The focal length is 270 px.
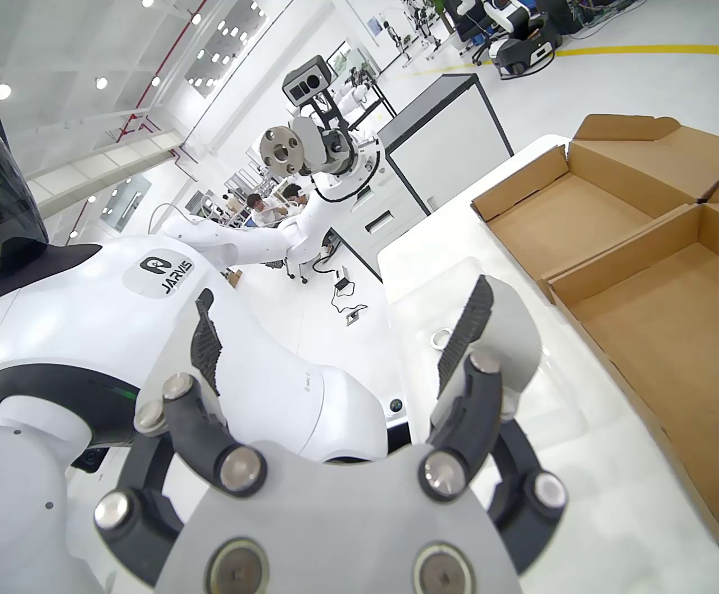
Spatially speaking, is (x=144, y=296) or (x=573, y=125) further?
(x=573, y=125)

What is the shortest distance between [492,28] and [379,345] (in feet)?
13.57

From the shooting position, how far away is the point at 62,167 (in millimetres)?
3799

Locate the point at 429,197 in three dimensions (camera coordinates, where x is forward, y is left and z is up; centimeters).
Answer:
(106.6, -33.6, 36.4)

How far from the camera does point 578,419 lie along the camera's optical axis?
315 millimetres

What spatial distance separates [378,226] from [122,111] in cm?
614.7

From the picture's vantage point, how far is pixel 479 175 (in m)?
1.02

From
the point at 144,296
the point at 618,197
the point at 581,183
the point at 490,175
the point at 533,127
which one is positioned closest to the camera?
the point at 144,296

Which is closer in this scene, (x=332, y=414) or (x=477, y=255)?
(x=332, y=414)

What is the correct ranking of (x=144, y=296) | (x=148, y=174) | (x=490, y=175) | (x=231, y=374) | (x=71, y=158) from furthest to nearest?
1. (x=148, y=174)
2. (x=71, y=158)
3. (x=490, y=175)
4. (x=231, y=374)
5. (x=144, y=296)

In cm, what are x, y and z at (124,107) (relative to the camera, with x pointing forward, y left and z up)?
(472.6, 408.2, 337.3)

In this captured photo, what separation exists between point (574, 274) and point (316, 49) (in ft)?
18.64

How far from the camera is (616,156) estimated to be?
43.8 cm

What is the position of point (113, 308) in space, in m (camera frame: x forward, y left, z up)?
(0.290, 0.255, -0.022)

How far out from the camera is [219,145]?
17.848ft

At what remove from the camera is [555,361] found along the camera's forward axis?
37.3 cm

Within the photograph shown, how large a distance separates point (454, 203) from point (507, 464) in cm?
84.3

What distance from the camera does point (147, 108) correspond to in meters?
4.98

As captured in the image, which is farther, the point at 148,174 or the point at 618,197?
the point at 148,174

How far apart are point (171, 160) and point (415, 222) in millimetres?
6355

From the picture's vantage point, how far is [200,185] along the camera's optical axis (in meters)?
5.80

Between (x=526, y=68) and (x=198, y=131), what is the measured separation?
564.2 centimetres

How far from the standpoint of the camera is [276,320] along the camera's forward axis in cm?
318.0
